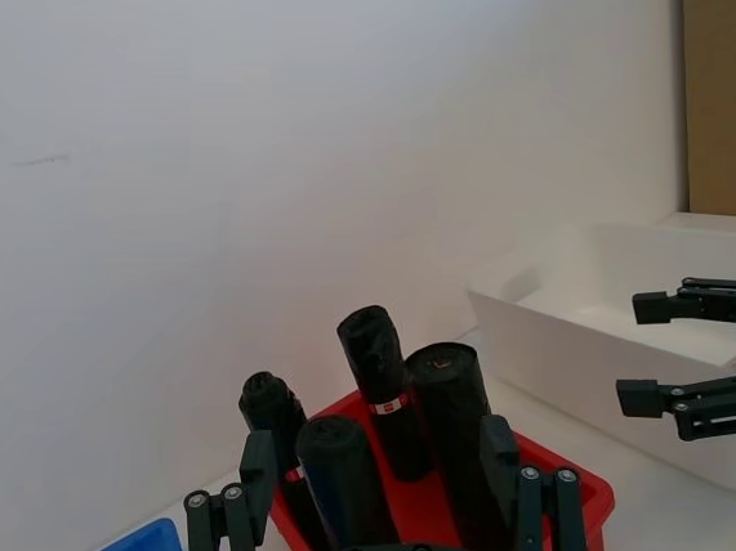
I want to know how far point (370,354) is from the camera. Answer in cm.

Approximately 39cm.

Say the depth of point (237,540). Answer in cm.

Approximately 14cm.

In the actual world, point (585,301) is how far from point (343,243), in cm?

Approximately 31cm.

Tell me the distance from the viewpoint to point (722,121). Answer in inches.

Approximately 29in.

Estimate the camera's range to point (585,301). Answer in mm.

Approximately 623mm.

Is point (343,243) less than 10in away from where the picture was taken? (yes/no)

No.

